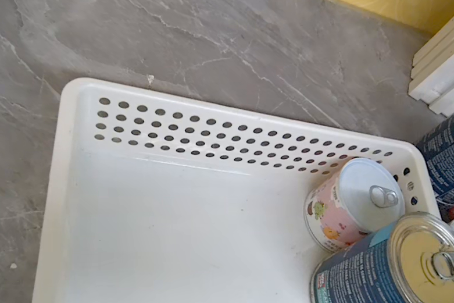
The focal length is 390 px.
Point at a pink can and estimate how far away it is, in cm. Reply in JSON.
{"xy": [355, 203], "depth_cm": 36.5}
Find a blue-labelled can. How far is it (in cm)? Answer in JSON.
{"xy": [397, 286], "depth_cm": 28.5}
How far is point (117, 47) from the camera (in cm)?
41.8
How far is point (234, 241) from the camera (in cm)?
37.5
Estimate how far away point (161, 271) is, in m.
0.340
